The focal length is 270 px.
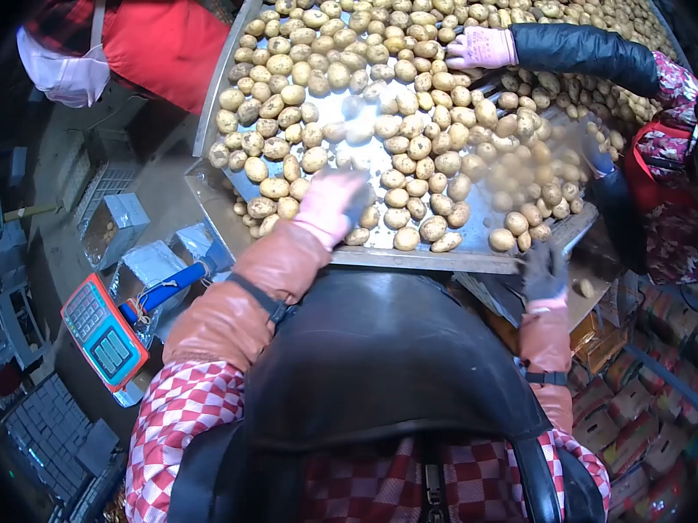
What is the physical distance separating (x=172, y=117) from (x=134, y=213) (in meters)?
0.672

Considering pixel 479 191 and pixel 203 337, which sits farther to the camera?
pixel 479 191

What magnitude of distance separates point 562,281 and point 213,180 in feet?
3.094

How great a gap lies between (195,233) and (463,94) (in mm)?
1195

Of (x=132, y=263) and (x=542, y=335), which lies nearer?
(x=542, y=335)

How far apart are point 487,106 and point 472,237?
0.282m

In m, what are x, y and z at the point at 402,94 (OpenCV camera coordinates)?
(0.100, -0.324, 0.438)

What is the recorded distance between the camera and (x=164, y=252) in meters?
1.006

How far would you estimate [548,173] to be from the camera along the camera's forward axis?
0.443 meters

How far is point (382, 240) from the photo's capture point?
1.800 feet

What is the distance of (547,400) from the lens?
0.291 m

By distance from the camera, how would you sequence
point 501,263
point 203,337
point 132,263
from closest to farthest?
point 203,337 < point 501,263 < point 132,263

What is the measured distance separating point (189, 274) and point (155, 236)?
1037 mm

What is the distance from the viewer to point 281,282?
355 mm

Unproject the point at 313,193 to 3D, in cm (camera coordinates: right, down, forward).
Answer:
(-5.7, -10.8, 41.5)

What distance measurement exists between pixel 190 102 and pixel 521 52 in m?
0.838

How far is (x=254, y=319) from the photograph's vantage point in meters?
0.330

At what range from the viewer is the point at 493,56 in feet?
1.087

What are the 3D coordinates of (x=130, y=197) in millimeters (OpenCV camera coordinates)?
(-1437, -413, 1285)

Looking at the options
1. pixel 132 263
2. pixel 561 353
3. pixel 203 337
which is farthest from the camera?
pixel 132 263

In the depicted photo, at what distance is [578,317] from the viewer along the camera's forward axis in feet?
1.852

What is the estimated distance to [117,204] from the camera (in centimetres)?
114.0

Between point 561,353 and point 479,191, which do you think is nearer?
point 561,353
